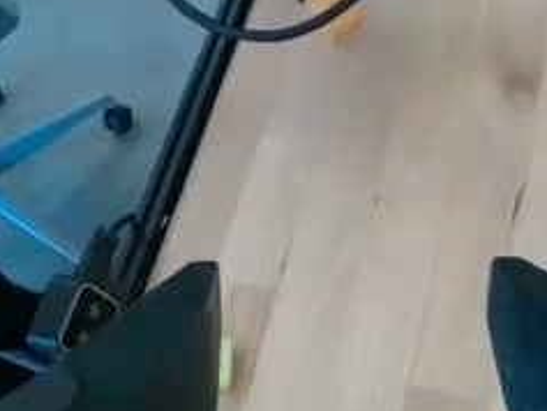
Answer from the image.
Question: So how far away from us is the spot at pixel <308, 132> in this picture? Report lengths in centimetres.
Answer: 54.0

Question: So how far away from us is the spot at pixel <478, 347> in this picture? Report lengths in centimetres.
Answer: 43.2

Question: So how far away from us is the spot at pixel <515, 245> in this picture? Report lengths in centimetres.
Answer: 45.3

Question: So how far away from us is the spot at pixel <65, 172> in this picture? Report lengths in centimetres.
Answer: 166.8

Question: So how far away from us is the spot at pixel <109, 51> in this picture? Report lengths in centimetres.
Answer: 184.2

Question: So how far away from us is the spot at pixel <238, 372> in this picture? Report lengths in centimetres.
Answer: 46.9

